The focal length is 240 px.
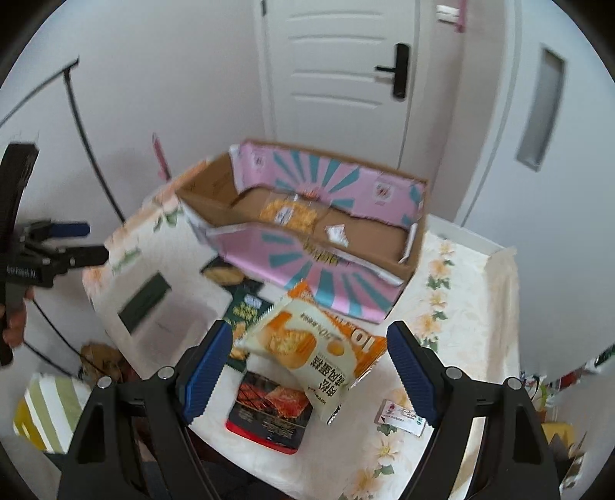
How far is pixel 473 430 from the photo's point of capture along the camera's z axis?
161 millimetres

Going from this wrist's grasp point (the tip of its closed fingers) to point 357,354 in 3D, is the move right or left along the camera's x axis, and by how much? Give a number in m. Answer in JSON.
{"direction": "right", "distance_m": 0.045}

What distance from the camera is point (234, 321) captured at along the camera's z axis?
0.25 meters

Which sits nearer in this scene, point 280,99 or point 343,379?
point 343,379

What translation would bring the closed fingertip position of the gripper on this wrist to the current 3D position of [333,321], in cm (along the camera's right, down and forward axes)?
(2.3, 1.9, 8.8)

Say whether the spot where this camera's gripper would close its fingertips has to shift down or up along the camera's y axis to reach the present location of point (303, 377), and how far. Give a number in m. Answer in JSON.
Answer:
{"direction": "down", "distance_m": 0.063}

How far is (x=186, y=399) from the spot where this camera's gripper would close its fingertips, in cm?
8.1

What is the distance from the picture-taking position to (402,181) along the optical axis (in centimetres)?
29.1

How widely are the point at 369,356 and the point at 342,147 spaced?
1185mm

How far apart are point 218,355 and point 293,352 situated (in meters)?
0.12

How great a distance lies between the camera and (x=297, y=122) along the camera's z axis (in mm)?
1149

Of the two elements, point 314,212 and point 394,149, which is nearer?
point 314,212

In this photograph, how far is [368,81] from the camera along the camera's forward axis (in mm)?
810

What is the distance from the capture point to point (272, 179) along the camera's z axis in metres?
0.40

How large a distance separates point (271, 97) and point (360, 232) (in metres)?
1.18

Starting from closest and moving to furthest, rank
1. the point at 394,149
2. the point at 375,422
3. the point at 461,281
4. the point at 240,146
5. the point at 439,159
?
1. the point at 375,422
2. the point at 461,281
3. the point at 240,146
4. the point at 439,159
5. the point at 394,149

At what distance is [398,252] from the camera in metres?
0.32

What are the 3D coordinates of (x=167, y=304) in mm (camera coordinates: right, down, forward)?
(-195, 58, 283)

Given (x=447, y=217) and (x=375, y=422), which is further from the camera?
(x=447, y=217)

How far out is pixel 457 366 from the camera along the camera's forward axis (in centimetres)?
21.8

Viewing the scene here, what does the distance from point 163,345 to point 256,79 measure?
1.33 metres

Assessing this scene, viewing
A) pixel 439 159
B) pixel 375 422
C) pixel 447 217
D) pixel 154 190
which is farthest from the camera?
pixel 439 159

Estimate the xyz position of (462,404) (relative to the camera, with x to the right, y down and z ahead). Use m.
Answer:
(0.048, 0.044, 0.052)

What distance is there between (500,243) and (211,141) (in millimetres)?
1178

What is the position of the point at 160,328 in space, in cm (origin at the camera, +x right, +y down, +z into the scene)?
(-19.4, 8.6, 25.7)

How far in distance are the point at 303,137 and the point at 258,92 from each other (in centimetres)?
38.5

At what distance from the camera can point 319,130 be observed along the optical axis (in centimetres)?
113.3
